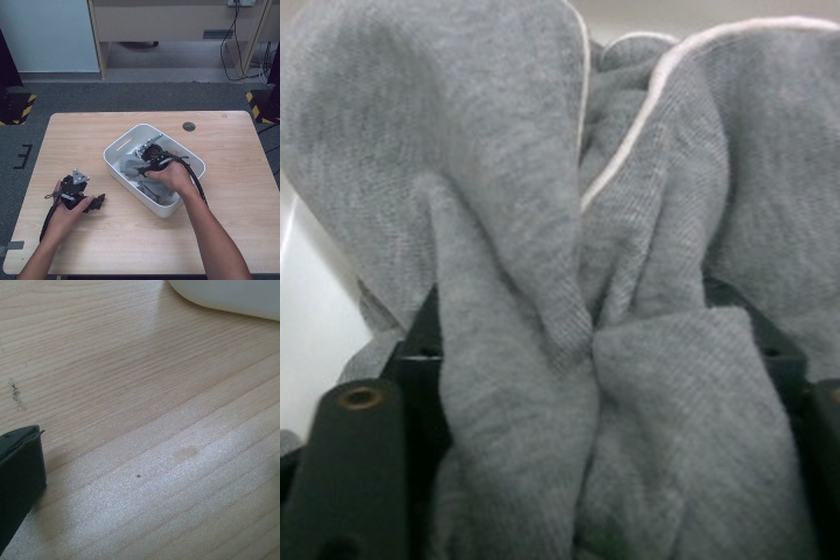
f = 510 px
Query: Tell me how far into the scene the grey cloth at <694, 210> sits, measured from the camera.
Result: I'd say 9.4 cm.
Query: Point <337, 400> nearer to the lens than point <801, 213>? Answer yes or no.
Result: yes
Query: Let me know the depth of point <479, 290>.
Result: Point <479, 290> sits about 8.6 cm away.
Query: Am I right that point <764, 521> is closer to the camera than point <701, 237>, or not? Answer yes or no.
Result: yes
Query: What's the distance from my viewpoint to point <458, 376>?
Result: Approximately 7.6 cm.
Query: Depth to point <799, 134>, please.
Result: Somewhere near 10.2 cm.
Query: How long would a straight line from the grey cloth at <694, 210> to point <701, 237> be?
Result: The distance is about 0.5 cm.
